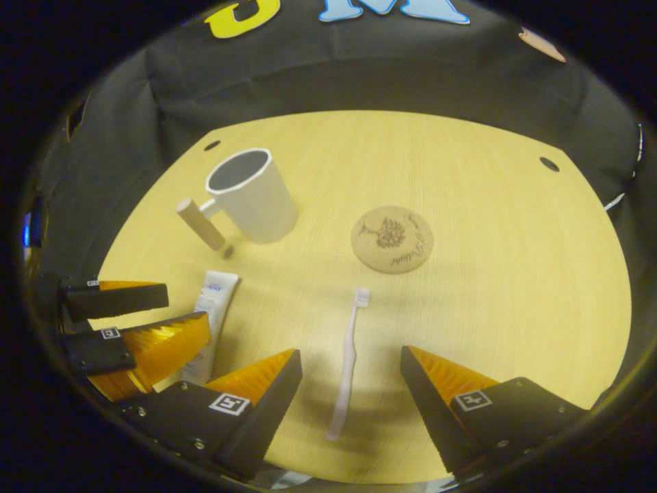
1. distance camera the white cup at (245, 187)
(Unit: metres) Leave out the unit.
0.188
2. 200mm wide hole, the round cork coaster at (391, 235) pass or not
Yes
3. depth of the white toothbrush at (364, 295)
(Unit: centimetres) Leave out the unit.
23.0
